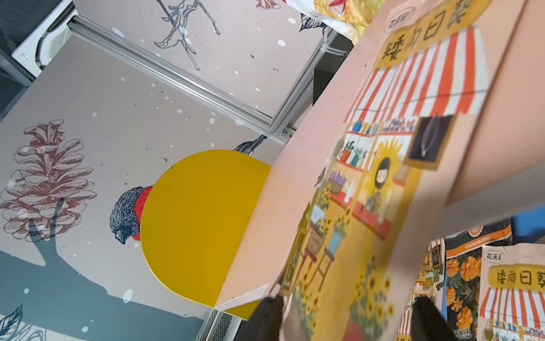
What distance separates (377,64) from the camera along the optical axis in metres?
0.17

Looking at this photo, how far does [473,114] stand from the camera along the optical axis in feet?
0.24

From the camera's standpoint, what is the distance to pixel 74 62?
33.74 inches

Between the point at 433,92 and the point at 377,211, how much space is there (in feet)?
0.14

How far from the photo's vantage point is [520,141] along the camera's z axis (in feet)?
0.19

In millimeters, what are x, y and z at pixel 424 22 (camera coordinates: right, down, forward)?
(68, -62, 128)

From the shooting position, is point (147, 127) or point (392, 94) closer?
point (392, 94)

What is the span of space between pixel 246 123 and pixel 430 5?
790mm

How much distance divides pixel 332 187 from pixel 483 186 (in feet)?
0.30

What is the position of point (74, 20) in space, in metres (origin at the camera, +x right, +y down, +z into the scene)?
(-0.456, -0.337, 0.843)

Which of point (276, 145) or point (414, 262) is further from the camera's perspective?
point (276, 145)

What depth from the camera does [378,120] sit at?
0.436 feet

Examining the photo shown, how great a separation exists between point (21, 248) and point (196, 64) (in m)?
0.50

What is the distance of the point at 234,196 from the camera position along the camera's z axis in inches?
20.01

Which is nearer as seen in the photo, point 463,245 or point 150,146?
point 463,245

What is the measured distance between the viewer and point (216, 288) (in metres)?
0.46

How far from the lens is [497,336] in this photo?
1.010 ft

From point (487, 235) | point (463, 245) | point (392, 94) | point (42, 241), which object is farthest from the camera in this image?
point (42, 241)

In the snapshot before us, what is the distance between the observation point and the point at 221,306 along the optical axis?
421 millimetres

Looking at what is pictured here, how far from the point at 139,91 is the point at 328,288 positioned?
863 mm

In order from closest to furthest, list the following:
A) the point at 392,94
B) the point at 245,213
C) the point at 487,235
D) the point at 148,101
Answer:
the point at 392,94, the point at 487,235, the point at 245,213, the point at 148,101

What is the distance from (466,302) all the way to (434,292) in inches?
2.34

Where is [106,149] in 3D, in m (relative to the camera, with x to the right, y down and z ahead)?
(-0.375, -0.054, 0.850)
